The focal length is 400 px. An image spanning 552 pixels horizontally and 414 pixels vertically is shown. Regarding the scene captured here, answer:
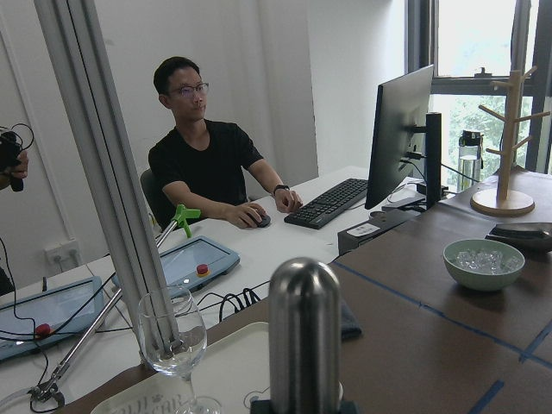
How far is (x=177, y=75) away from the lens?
153.9cm

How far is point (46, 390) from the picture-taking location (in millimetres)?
749

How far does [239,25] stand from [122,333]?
2.089 meters

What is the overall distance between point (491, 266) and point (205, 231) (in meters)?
0.889

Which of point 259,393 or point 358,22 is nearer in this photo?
point 259,393

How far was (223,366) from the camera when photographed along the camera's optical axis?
2.052 ft

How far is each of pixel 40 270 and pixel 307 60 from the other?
1.917 meters

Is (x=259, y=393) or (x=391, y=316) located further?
(x=391, y=316)

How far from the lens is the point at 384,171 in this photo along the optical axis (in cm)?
104.4

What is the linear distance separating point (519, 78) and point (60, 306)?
123.5 centimetres

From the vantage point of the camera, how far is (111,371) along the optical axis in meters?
0.794

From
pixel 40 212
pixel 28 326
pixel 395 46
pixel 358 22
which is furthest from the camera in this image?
pixel 395 46

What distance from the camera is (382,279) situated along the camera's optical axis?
0.796 metres

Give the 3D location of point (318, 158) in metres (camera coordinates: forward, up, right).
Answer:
(2.462, 0.314, 0.259)

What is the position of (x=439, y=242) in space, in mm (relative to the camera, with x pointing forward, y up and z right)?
(905, -75, 368)

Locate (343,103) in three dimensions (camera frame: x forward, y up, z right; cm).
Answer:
(248.9, 66.0, 41.7)

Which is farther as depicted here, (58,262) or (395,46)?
(395,46)

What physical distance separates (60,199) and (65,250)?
30.6 centimetres

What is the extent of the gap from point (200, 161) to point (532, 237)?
1228 mm

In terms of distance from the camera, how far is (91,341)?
0.882 m

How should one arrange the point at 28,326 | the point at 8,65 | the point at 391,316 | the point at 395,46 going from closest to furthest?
the point at 391,316
the point at 28,326
the point at 8,65
the point at 395,46

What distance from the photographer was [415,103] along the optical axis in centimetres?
116.1

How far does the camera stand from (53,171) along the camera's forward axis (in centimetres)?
218.7
